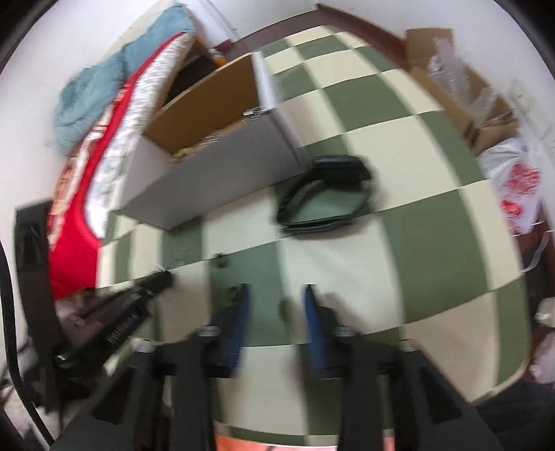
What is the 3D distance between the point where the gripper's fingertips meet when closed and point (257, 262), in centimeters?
4.6

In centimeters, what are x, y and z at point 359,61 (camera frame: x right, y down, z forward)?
(10.5, -21.8, 18.6)

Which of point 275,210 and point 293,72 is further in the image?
point 293,72

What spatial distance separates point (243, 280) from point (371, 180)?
0.123m

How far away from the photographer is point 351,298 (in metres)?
0.133

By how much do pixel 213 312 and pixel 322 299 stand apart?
96mm

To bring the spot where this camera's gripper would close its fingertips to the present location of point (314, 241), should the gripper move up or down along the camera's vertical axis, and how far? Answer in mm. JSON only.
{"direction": "up", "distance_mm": 32}

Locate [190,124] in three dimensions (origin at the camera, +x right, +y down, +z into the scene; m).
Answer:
(-0.106, -0.139, 0.225)

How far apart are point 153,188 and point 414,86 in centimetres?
27.7

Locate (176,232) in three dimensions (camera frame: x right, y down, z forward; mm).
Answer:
(-111, -3, 222)

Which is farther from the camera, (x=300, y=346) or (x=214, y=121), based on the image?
(x=214, y=121)

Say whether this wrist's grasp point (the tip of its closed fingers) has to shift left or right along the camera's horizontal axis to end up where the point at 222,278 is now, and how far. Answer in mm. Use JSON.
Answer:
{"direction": "left", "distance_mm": 47}

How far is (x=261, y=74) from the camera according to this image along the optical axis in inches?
5.10

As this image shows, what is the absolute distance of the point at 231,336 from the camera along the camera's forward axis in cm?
7.7

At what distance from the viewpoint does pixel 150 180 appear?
8.69 inches

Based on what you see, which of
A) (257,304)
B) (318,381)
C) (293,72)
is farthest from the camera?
(293,72)

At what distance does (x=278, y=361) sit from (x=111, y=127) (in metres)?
0.827

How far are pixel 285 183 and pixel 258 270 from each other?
0.076 metres

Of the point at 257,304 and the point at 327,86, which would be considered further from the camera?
the point at 327,86

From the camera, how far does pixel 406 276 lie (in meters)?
0.120

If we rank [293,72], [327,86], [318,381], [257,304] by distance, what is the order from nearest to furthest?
[318,381], [257,304], [327,86], [293,72]

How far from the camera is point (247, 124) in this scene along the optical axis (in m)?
0.118

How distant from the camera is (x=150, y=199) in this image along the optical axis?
6.61 inches

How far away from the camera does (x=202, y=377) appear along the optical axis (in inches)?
2.09

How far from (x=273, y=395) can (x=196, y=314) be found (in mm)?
101

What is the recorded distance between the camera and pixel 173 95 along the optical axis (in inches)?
58.19

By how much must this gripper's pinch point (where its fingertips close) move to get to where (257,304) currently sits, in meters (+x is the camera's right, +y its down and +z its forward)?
(-0.015, 0.016, 0.031)
